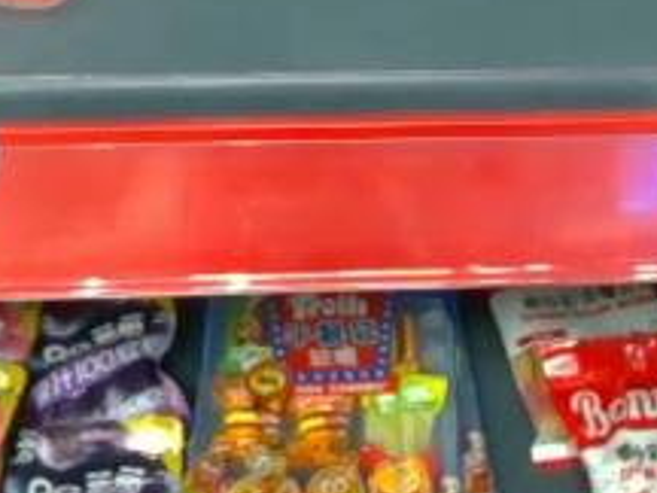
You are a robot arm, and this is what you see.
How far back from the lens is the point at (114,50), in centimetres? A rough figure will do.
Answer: 23
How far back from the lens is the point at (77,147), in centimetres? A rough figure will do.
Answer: 22
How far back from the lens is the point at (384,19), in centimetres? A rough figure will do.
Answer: 24
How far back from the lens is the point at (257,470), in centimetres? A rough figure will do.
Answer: 60
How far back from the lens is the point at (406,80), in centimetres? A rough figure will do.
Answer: 23
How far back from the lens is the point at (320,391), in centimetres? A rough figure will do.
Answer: 63
